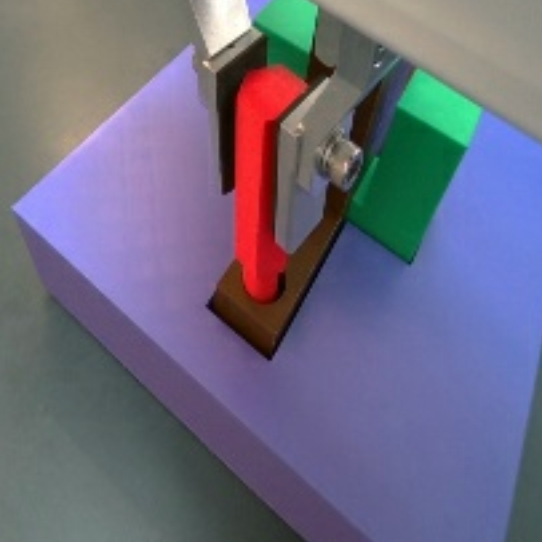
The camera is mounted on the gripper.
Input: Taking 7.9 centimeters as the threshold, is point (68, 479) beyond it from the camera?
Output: Yes.
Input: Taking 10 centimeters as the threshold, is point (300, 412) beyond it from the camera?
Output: Yes.
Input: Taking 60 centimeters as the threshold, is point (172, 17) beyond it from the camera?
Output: No.
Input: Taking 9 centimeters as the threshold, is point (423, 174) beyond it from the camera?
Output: Yes.
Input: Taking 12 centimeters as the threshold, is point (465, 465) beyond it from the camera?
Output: Yes.
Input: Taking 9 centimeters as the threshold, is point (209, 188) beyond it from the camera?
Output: Yes.
